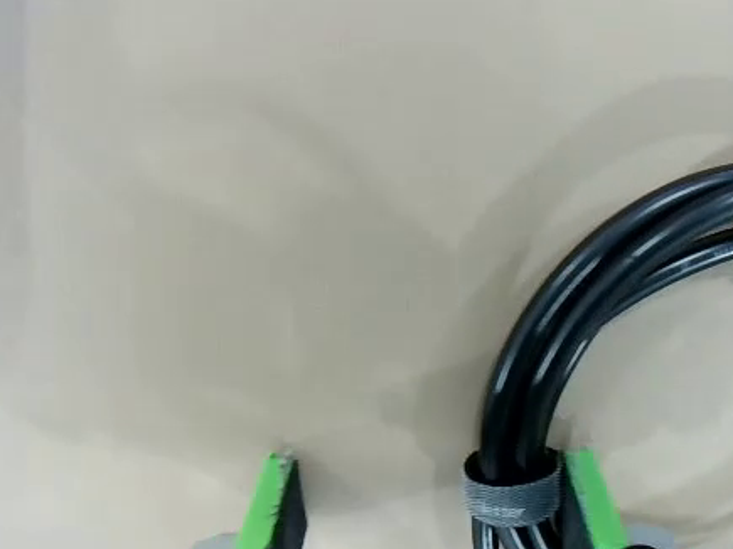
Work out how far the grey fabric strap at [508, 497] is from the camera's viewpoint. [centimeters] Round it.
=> 12 centimeters
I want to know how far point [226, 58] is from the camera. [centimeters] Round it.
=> 12 centimeters
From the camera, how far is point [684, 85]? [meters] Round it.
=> 0.11 meters
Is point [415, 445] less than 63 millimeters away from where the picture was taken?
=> no
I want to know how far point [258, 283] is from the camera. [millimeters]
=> 134 millimeters
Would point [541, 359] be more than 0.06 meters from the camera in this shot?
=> yes
